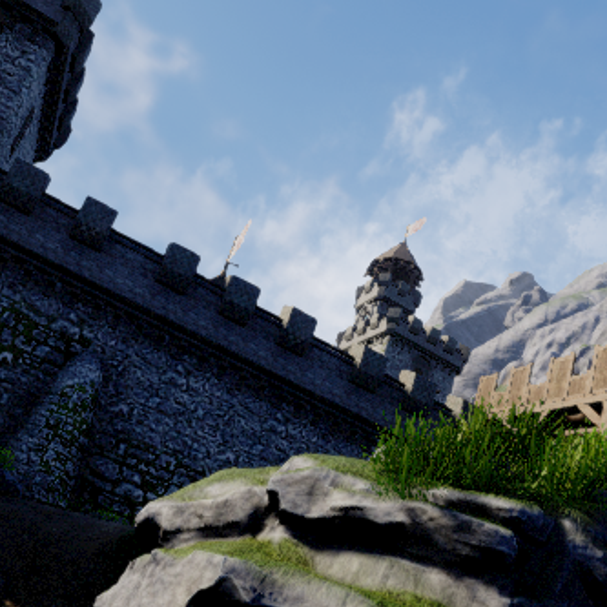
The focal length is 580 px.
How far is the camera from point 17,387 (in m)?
20.5

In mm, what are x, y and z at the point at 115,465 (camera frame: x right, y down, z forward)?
(-7315, 6363, 21371)

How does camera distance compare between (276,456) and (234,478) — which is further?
(276,456)

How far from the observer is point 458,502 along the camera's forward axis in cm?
641

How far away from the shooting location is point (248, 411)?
986 inches

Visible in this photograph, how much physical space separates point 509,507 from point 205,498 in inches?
151

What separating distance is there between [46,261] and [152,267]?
4315 mm

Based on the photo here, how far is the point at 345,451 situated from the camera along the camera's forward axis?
26872 mm

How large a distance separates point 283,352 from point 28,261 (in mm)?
11406

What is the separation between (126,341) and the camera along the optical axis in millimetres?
23255

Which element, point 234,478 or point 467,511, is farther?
point 234,478

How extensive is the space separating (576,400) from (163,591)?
23.8 meters

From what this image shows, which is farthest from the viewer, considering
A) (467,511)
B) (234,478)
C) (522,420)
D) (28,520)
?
(28,520)

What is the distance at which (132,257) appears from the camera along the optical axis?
78.8ft

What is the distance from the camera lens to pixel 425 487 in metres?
6.73

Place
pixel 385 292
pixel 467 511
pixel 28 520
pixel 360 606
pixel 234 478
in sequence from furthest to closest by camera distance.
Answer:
pixel 385 292, pixel 28 520, pixel 234 478, pixel 467 511, pixel 360 606

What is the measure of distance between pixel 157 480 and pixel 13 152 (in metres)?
17.7

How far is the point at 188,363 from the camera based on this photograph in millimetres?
24333

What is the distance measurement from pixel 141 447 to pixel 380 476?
17660 mm

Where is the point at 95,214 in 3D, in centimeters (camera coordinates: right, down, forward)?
(-837, -351, 2328)

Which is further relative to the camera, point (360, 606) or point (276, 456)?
point (276, 456)

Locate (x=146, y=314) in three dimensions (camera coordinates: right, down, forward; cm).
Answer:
(-648, 50, 2365)

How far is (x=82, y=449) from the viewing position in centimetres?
2045
